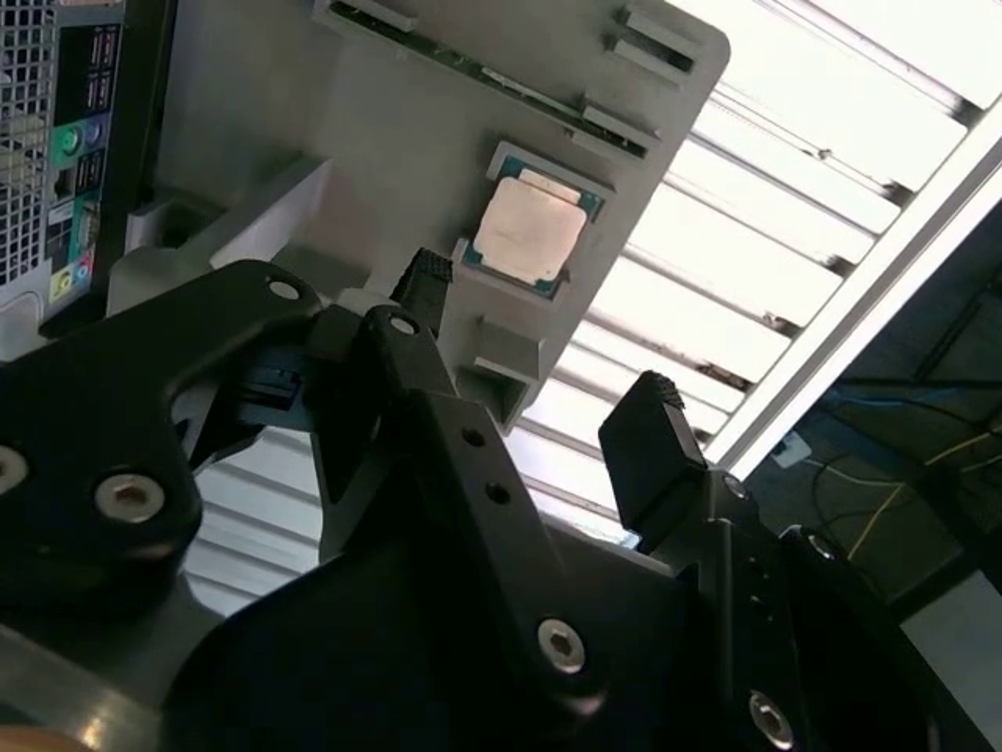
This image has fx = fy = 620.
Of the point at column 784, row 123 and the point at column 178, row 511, the point at column 784, row 123 is lower.
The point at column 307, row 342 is 20.1 centimeters above the table.
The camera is 29.0 centimeters above the table.
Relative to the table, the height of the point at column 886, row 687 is 23.9 centimeters.
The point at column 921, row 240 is 0.0 centimeters above the table.
